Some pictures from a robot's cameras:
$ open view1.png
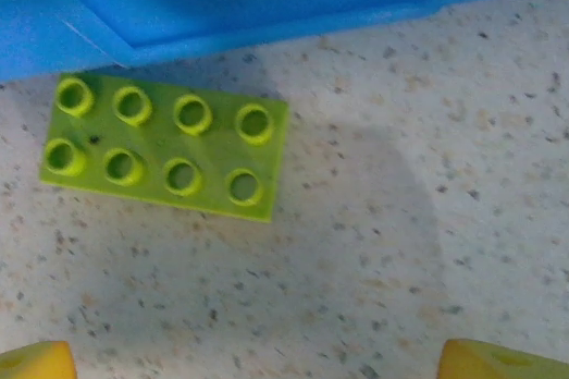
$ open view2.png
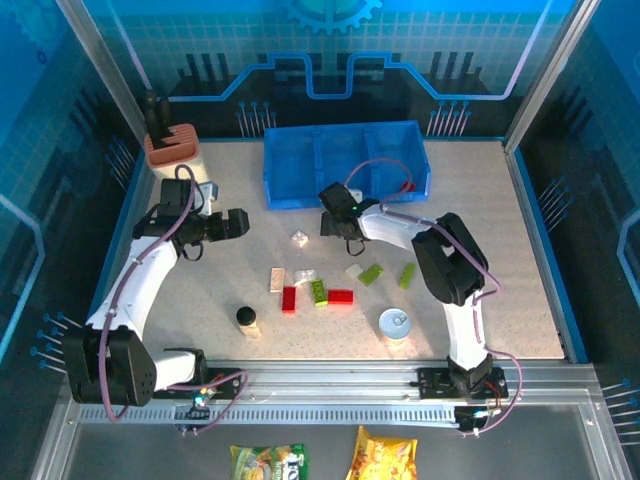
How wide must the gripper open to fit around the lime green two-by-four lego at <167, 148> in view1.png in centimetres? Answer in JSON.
{"estimate_cm": 3.1}
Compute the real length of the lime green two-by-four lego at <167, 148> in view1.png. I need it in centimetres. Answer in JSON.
{"estimate_cm": 6.3}
